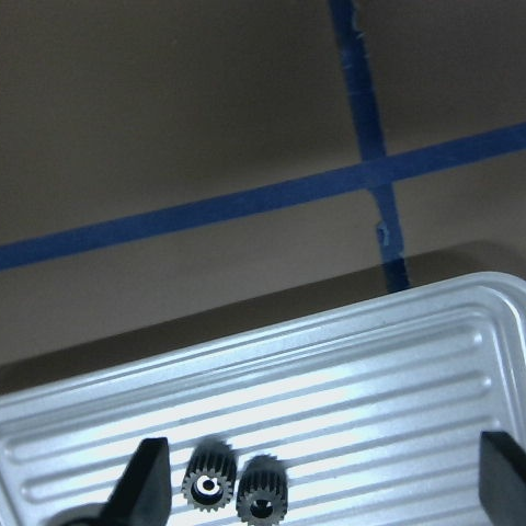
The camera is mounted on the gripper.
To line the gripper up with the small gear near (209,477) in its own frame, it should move 4.3 centimeters left and 3.6 centimeters down.
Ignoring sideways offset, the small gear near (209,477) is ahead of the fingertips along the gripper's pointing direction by 4.7 centimeters.
